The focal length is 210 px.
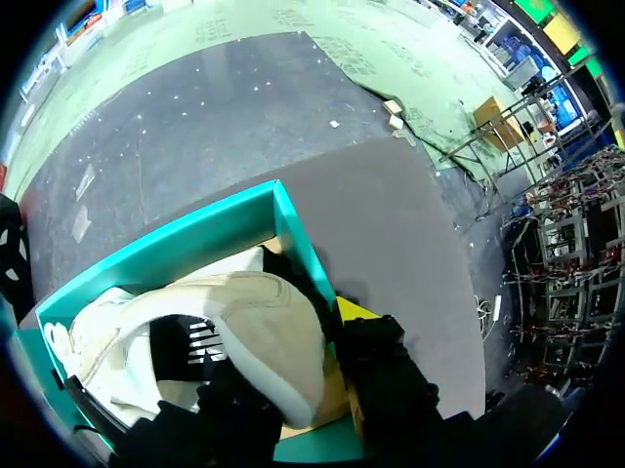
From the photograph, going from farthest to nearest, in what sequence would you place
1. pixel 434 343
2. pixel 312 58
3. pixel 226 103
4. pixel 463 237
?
pixel 312 58 → pixel 463 237 → pixel 226 103 → pixel 434 343

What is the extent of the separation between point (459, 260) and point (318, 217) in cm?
26.3

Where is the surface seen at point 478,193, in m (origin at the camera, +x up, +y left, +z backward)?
(0.274, -1.419, -1.373)

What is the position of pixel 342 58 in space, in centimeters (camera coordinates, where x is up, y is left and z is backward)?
(150.6, -25.0, -141.8)

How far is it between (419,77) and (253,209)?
242.1cm

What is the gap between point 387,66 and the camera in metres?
1.50

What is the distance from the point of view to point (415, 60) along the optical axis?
167.8 centimetres

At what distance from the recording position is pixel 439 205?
314mm

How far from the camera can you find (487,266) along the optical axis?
48.89 inches

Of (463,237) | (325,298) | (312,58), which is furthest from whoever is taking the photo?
(312,58)

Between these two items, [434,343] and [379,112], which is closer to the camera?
[434,343]

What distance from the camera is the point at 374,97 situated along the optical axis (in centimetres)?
135.3

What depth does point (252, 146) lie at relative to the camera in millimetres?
1091

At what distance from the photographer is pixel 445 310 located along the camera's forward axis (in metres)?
0.27

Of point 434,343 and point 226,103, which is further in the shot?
point 226,103

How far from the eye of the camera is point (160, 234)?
100 mm

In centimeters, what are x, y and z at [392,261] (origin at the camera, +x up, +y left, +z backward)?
(-5.2, -11.0, -27.6)

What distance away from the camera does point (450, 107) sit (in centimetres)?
157.0

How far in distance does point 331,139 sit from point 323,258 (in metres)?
1.08

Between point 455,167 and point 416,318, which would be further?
point 455,167

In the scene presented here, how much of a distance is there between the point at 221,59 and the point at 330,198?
1.87 metres

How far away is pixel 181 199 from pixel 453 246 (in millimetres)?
1188

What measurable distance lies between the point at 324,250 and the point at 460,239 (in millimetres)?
1439
